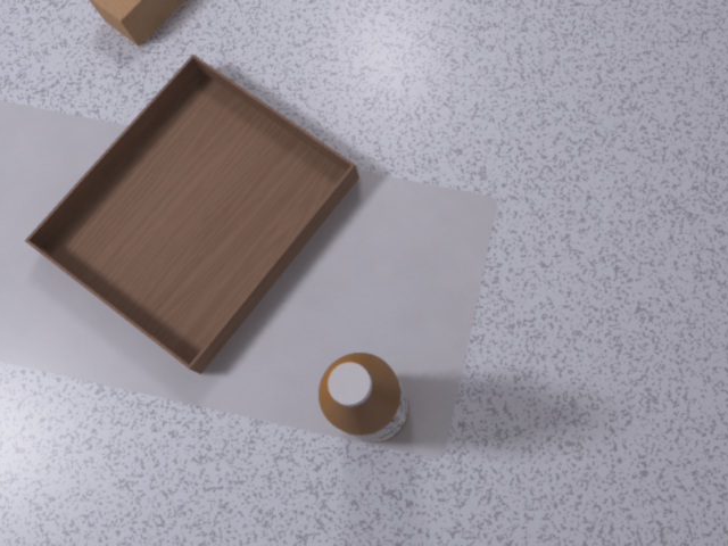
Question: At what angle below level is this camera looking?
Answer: 73 degrees

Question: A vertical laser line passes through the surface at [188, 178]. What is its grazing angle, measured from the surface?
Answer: 90 degrees

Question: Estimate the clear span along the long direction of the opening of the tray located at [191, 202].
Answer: 23.9 centimetres

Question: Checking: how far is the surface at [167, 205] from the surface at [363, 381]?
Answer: 34.7 centimetres

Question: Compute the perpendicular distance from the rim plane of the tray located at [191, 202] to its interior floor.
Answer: 2.9 centimetres

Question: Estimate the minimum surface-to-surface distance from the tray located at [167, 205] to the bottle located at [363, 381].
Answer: 12.2 centimetres

